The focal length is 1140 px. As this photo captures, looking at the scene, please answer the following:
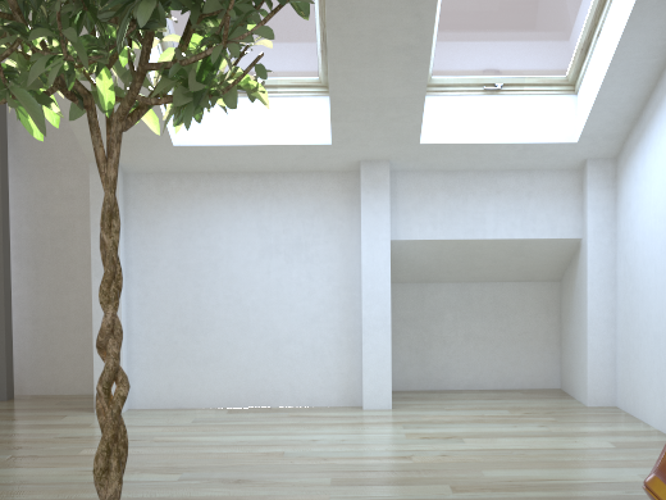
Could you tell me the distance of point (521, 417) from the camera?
7.38 m

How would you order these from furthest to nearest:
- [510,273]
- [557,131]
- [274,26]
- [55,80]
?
[510,273] → [557,131] → [274,26] → [55,80]

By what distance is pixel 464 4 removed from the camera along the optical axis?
677cm

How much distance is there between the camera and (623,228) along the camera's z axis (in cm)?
763

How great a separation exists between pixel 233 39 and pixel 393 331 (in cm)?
717

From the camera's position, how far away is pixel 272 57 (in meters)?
7.32

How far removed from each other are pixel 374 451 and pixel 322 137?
234cm

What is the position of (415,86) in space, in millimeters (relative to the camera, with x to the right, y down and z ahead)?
(500, -981, 6890)

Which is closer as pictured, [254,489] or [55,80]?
[55,80]

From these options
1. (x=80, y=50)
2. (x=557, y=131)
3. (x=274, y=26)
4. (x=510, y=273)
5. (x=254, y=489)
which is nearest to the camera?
(x=80, y=50)

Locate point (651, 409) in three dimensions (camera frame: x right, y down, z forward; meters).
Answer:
(1.97, 0.99, 6.95)

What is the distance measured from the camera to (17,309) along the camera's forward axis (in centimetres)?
889

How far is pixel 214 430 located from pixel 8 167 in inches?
122

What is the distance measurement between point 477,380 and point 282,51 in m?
3.11

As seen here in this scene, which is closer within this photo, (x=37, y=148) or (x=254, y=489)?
(x=254, y=489)

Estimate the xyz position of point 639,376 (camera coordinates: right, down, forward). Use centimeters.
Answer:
(197, 81, 721)

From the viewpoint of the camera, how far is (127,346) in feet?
26.3

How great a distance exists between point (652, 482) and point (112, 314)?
1829 millimetres

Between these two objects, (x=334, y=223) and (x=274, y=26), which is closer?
(x=274, y=26)

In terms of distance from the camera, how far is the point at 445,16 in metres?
6.88

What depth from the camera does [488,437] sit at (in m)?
6.60

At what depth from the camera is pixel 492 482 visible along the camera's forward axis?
17.5 feet

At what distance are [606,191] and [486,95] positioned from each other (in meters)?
1.09
